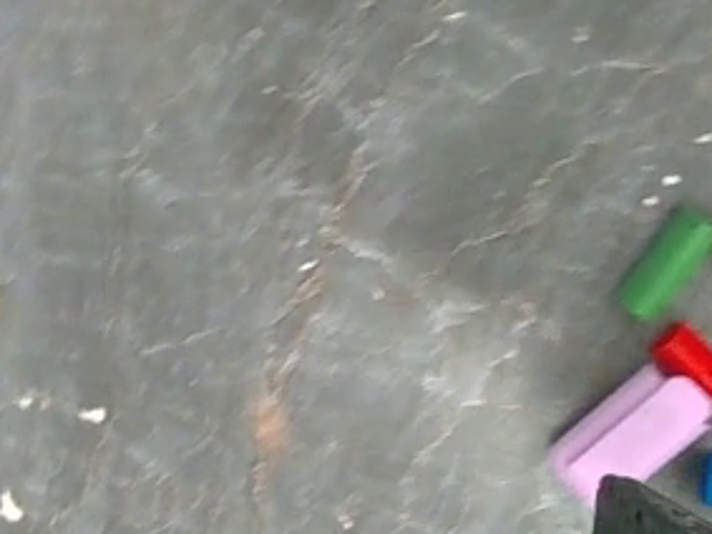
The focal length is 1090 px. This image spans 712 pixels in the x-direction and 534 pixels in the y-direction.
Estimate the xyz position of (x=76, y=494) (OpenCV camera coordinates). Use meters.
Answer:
(-0.091, 0.074, 0.344)

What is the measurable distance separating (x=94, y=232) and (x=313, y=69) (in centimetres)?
8.3

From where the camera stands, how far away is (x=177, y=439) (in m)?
0.335

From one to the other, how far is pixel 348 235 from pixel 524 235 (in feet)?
0.162

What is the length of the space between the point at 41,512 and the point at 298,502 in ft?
0.288

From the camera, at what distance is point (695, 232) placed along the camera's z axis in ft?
0.950

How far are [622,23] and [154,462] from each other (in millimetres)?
187

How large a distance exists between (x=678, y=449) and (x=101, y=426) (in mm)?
173

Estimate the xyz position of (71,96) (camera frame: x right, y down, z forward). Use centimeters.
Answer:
(-8.5, -5.0, 32.3)

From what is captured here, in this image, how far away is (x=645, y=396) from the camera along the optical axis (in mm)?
292

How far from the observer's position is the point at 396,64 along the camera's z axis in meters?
0.305

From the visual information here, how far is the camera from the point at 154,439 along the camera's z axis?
0.336 meters

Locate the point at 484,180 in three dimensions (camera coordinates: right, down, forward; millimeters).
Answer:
(35, -23, 306)

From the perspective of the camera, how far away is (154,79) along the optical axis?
317 millimetres

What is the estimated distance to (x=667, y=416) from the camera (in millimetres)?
291

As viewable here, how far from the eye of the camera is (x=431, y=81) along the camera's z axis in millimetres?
304

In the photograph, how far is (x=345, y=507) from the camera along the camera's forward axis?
32.9cm
